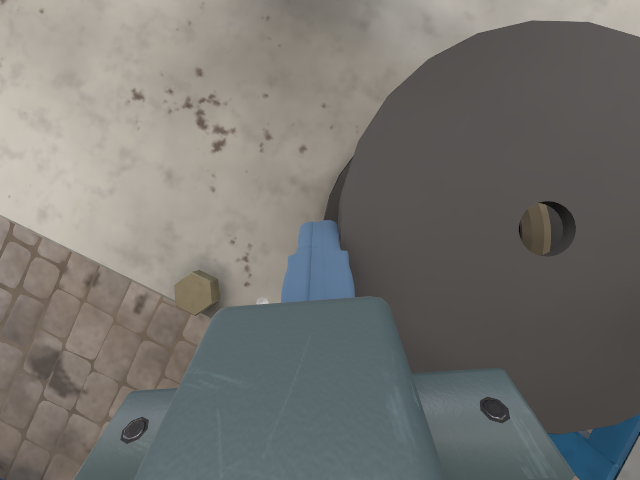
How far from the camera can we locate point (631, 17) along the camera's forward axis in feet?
0.87

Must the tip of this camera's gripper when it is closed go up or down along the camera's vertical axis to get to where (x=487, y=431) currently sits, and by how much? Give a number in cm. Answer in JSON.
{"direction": "down", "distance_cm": 3.6}

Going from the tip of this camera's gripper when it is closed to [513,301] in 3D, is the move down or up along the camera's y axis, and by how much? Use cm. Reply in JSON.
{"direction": "down", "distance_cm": 3.5}

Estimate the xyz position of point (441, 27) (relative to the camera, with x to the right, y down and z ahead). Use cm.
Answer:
(11.5, -20.2, 27.2)

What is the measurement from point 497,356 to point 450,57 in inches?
6.05

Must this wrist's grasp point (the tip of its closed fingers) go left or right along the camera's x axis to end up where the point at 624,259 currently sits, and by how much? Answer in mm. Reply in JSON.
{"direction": "right", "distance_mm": 152}

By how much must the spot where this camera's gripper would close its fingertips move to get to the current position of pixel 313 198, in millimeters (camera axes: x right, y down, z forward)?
(-6, -37, 112)

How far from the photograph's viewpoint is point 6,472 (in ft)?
3.97

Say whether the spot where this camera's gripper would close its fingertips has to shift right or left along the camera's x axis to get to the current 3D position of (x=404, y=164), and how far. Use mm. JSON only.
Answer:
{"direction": "right", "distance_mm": 43}

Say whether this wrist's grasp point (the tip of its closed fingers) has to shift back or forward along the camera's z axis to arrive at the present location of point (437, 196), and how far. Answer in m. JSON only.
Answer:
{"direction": "back", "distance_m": 0.022}

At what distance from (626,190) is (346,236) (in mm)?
141

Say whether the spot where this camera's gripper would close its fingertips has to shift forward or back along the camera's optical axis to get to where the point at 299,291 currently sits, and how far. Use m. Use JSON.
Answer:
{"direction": "back", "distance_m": 0.063}

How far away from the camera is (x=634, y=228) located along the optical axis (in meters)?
0.14

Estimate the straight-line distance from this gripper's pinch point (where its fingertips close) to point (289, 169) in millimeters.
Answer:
134

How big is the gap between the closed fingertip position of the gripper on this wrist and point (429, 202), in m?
0.06

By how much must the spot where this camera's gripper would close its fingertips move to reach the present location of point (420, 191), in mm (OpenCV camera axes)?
(52, -21, -22)

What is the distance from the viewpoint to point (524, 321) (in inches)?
5.72

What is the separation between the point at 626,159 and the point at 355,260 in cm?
14.3

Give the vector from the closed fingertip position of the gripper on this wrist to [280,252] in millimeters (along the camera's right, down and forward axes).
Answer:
(-39, 16, 115)

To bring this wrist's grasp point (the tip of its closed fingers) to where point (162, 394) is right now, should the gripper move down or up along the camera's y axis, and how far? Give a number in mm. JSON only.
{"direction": "down", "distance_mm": 36}
